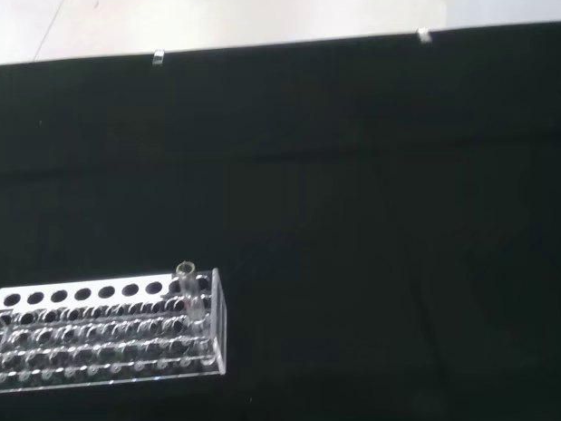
Q: how far away is the spot at (251, 198) from the camera in this shot
Measure in centimetres. Answer in JSON.
A: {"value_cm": 75.3}
Q: How far is the spot at (275, 385) located from the spot at (171, 354) (centimetres)? Answer in JSON.
A: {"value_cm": 10.9}
Q: How far apart are the spot at (191, 32) and the spot at (39, 240) in real space, point to point (centimetres)? Answer in JSON.
A: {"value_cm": 141.8}
Q: Check which of the spot at (191, 32) and the spot at (39, 240) is farther from the camera. Answer in JSON.
A: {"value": "spot at (191, 32)"}
Q: Give the depth of the spot at (130, 218) relative to the camera. Measure in centimetres. Answer in JSON.
A: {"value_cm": 73.7}
Q: the depth at the spot at (275, 385) (centimetres)? Answer in JSON.
A: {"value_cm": 55.5}
